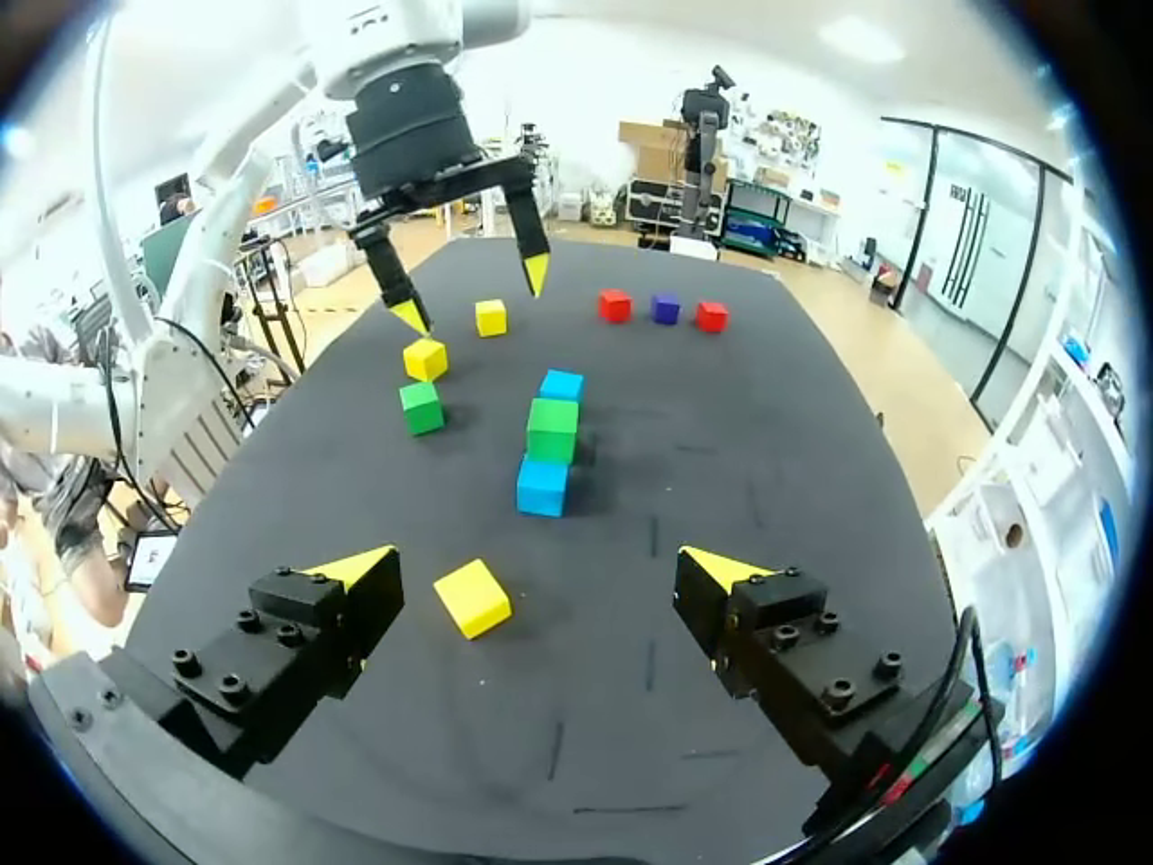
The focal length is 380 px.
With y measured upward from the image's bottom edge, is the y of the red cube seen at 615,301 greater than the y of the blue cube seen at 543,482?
yes
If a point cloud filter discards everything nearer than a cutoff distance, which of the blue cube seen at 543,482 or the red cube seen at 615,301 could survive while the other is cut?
the red cube
